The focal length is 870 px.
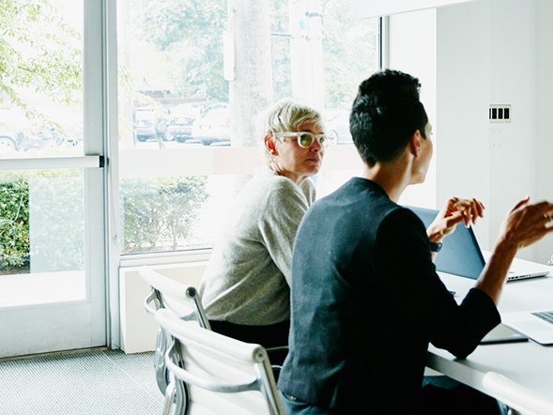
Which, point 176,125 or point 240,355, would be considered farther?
point 176,125

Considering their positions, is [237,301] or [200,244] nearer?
[237,301]

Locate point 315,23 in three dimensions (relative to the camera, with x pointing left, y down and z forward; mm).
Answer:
(-241, -1129, 5243)

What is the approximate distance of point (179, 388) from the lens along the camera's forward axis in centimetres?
227

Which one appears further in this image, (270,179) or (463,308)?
(270,179)

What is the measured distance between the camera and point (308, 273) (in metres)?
2.05

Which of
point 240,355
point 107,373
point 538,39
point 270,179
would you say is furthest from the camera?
point 538,39

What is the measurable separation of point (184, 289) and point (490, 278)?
81 cm

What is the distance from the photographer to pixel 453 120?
519 centimetres

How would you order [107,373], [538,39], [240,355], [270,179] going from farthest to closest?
1. [538,39]
2. [107,373]
3. [270,179]
4. [240,355]

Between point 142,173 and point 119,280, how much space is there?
598 mm

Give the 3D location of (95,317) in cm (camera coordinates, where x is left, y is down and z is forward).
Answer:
(99, 60, 497)

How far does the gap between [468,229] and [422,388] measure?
0.91m

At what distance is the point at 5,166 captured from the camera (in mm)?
4708

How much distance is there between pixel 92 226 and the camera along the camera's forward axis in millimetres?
4907

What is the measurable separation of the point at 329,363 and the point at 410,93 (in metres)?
0.69

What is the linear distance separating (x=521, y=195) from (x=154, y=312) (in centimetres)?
399

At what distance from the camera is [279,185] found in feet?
8.83

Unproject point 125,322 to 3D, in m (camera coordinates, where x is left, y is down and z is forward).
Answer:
(0.79, 0.60, 4.77)

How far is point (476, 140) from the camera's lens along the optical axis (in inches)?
209

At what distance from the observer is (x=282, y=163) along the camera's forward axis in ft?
9.81

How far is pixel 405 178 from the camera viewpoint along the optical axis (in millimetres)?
2161

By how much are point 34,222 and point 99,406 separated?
1.22 metres
